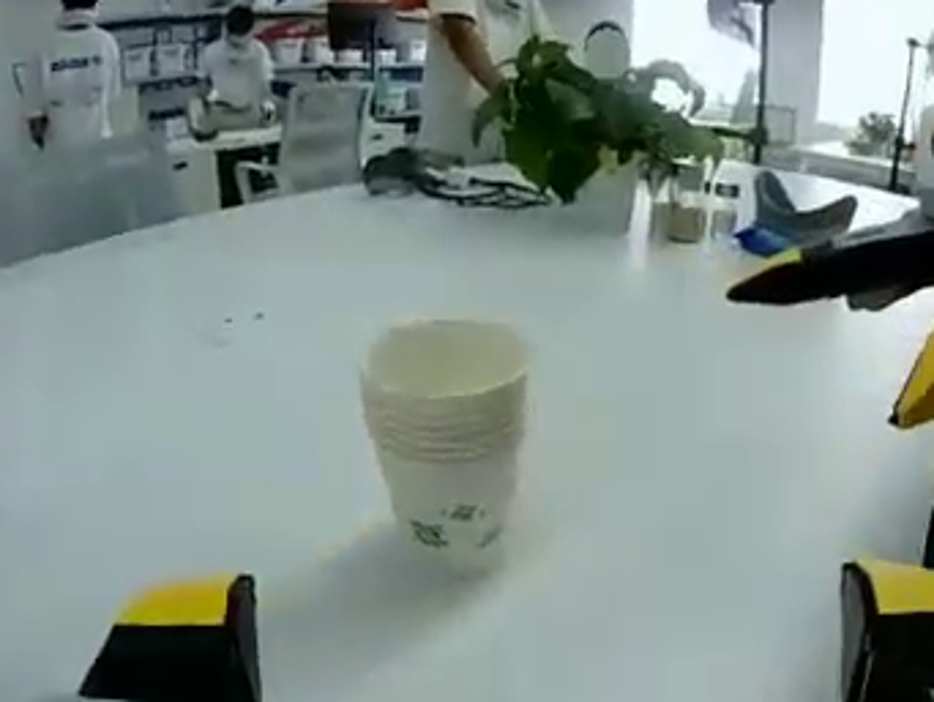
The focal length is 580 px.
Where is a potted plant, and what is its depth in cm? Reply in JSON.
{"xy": [591, 132], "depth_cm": 82.5}
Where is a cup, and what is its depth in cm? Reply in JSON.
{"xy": [427, 432], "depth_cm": 21.8}
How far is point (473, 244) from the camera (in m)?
0.830
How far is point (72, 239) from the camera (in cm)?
79.0
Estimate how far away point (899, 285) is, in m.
0.275
